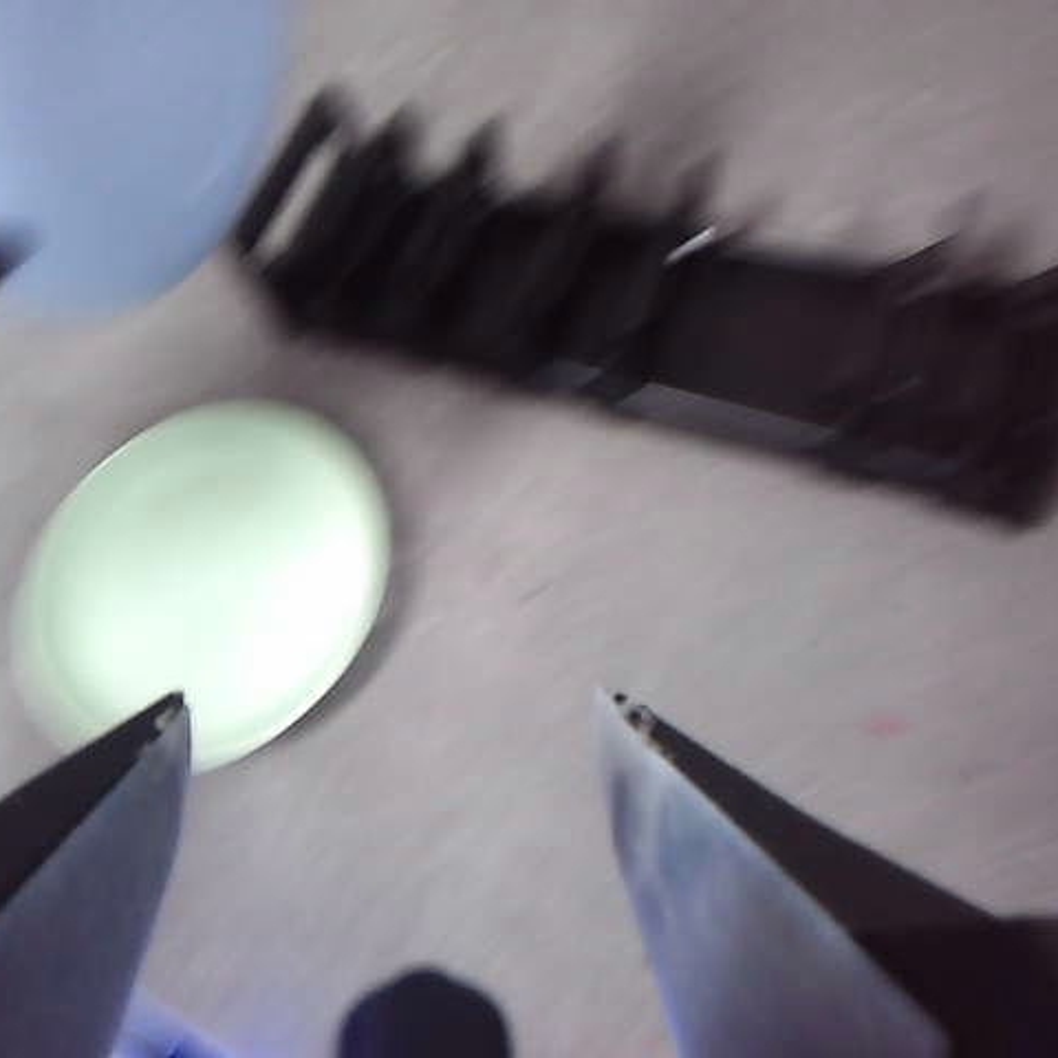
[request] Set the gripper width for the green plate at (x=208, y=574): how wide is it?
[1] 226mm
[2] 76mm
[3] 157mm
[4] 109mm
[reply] 1
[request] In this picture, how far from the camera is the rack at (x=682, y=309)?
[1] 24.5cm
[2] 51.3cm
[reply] 2
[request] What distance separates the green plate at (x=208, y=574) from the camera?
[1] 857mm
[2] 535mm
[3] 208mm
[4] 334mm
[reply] 2
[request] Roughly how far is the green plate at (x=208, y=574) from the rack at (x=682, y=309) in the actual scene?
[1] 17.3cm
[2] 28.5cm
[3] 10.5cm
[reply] 2
